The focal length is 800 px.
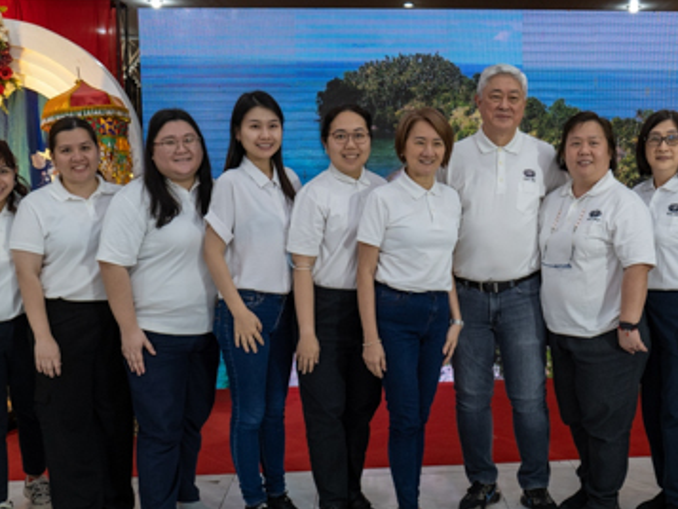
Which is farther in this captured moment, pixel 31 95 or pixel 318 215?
pixel 31 95

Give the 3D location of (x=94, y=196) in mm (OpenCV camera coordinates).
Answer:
(-900, -212, 3118)

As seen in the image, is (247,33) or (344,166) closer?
(344,166)

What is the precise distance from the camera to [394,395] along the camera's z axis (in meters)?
2.88

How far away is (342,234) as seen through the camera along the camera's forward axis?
2.88 m

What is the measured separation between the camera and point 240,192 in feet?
9.58

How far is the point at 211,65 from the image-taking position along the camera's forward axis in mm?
5946

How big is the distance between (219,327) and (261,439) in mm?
493

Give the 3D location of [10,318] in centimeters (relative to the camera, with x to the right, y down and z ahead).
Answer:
(-123, 24, 318)

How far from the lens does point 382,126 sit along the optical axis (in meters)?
6.06

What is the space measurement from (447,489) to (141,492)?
1328mm

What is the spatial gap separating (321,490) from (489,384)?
774 mm

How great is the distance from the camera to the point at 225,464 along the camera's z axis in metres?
4.10

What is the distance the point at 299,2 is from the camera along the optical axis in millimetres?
7302

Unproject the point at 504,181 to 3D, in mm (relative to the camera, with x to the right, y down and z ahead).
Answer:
(624, -276, 2966)

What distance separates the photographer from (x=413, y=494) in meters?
2.97

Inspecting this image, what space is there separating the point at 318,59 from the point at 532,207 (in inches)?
131

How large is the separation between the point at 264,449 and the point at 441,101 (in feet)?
11.5

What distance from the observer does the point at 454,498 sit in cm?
342

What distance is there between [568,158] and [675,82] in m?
3.52
